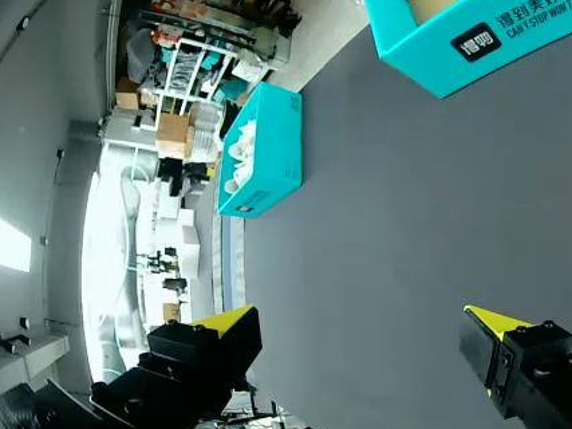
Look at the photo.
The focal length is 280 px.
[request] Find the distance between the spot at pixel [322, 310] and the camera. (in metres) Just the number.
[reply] 0.60
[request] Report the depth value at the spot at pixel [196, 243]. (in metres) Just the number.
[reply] 2.18
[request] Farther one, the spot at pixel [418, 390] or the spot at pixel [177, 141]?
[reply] spot at pixel [177, 141]
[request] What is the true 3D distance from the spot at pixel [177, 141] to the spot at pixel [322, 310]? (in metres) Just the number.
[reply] 2.73
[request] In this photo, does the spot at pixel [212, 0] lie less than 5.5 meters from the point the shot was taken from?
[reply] yes
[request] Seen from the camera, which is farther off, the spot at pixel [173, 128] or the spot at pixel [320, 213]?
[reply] spot at pixel [173, 128]
